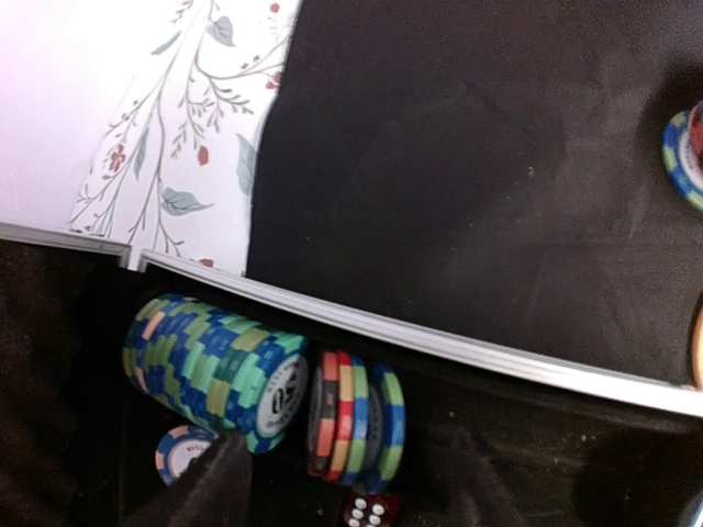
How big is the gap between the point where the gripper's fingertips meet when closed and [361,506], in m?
0.027

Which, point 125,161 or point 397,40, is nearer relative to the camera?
point 397,40

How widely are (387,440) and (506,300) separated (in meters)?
0.059

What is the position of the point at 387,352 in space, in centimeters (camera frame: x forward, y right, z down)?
(9.7, 1.0, 2.5)

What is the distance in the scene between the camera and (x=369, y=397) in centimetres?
9.2

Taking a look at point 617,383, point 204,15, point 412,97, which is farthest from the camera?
point 204,15

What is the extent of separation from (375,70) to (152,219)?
0.124 metres

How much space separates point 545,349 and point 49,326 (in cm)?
16.7

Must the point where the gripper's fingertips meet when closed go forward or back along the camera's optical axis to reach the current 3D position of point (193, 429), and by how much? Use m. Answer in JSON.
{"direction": "forward", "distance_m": 0.030}

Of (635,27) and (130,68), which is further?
(130,68)

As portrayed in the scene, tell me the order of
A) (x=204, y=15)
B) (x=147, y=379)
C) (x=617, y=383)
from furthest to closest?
(x=204, y=15), (x=147, y=379), (x=617, y=383)

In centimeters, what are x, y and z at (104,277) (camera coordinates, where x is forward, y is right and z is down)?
(11.4, -8.7, 0.7)

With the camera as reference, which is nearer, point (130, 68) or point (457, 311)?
point (457, 311)

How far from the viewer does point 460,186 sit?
12.1 centimetres

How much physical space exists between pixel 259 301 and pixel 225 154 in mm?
82

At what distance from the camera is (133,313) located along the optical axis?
0.117 meters

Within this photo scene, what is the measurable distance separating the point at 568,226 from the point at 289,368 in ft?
0.322

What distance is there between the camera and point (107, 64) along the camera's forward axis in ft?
0.559

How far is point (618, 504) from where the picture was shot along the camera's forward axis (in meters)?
0.082

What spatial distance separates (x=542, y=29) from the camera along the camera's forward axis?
0.383ft

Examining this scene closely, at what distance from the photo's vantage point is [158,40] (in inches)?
7.41

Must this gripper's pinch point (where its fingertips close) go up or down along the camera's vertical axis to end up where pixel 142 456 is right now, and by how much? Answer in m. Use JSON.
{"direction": "down", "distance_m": 0.026}

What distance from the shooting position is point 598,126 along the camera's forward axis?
0.352 ft

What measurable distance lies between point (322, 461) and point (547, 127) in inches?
5.01

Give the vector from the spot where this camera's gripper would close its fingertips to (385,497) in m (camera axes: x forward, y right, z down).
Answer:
(0.006, 0.011, 0.023)

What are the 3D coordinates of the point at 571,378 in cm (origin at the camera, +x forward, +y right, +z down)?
(7.8, 5.5, 3.0)

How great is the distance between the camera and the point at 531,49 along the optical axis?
0.385 feet
